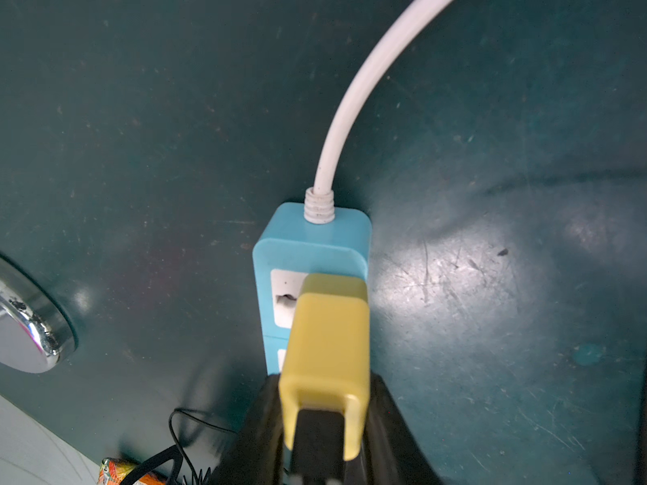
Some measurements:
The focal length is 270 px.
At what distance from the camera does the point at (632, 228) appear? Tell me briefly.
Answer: That's 113 millimeters.
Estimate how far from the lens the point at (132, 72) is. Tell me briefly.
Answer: Close to 125 millimeters.
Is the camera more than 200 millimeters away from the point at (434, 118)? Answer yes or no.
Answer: no
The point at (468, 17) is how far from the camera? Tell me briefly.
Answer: 92 millimeters from the camera.
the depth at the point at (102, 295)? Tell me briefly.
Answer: The depth is 218 millimeters.
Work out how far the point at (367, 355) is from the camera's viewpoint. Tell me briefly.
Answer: Depth: 77 millimeters.
